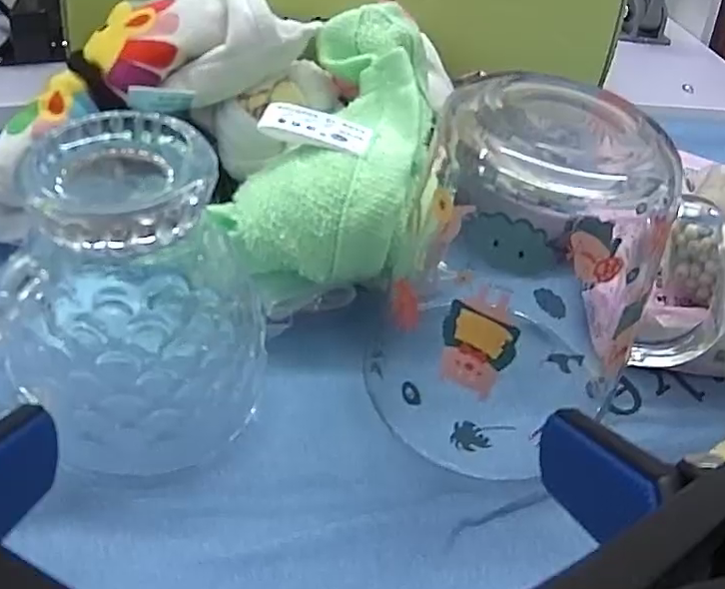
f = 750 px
Depth to the spot at (25,321), please. Reply in plain English. In camera coordinates, the spot at (25,321) has a depth of 16.3 cm.
What's the distance to the spot at (446,2) from the camera position? Reply in plain English. From the lens, the spot at (446,2) is about 32.8 cm away.
What is the distance between the spot at (25,321) and the spot at (687,121), measured point to point? Reply in plain English. The vector from the spot at (25,321) to the spot at (687,121) has a length of 38.4 cm.
What is the distance between the camera and the spot at (66,236)? Reply in plain English. Along the camera's viewing axis, the spot at (66,236) is 16.6 cm out.
depth check: the spot at (619,336) vs the spot at (687,121), which is farther
Reply in plain English. Of the pair the spot at (619,336) and the spot at (687,121), the one farther out is the spot at (687,121).
For this image, is the spot at (106,475) less than 49 cm away from the camera? yes
